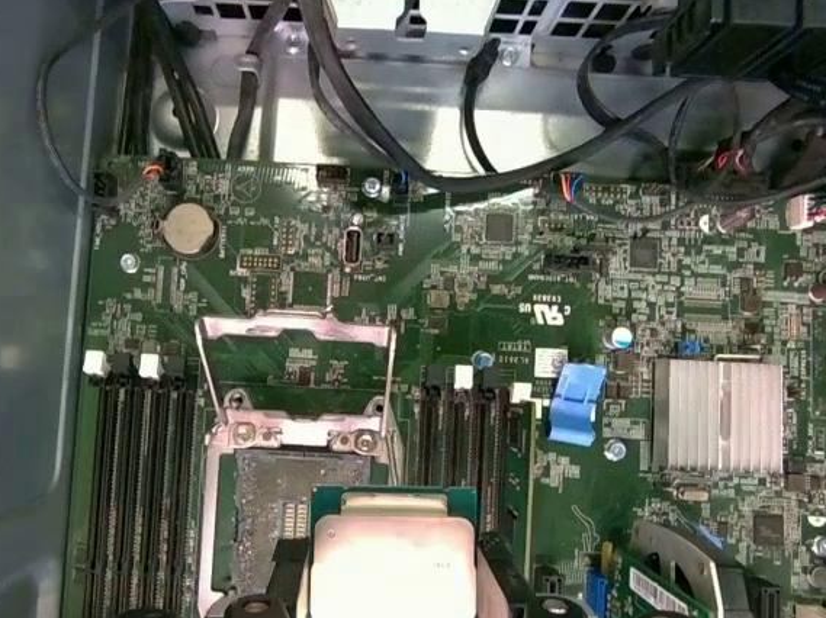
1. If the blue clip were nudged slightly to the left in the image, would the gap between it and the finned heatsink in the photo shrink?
no
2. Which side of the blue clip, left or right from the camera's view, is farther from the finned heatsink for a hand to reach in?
left
